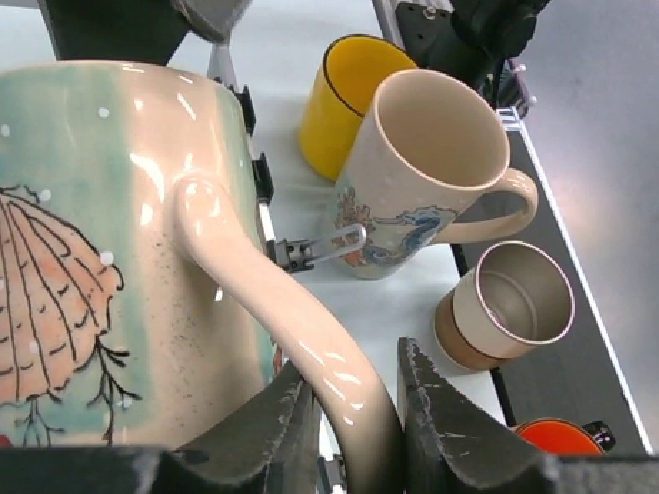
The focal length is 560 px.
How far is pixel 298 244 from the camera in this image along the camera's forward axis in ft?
1.16

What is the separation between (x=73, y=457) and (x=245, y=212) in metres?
0.13

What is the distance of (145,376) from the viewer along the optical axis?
135 millimetres

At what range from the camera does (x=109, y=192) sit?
5.44 inches

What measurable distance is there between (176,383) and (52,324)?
0.104 feet

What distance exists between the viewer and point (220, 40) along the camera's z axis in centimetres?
14.4

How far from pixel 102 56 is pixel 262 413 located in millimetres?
176

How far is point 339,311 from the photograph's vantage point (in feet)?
1.35

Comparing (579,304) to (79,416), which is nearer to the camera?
(79,416)

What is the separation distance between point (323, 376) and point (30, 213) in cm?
8.2

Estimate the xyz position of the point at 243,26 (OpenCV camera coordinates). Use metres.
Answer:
(-0.077, -0.200, 0.529)

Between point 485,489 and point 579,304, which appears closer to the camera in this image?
point 485,489

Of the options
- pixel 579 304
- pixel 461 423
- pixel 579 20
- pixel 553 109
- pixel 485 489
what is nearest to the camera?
pixel 485 489

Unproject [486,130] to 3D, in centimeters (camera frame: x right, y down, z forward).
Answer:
(10.3, -7.6, 36.4)

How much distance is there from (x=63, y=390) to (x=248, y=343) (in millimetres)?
45

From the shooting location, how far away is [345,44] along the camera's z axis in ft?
1.42

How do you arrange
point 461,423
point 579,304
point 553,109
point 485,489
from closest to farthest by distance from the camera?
point 485,489
point 461,423
point 579,304
point 553,109

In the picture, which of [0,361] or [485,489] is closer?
[485,489]

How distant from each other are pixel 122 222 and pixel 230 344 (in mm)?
41

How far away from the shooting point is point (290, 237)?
43.2 centimetres

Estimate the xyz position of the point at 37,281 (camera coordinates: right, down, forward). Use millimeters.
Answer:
(-69, 8, 136)

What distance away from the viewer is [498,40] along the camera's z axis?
0.48 m

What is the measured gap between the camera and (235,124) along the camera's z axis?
16.9cm
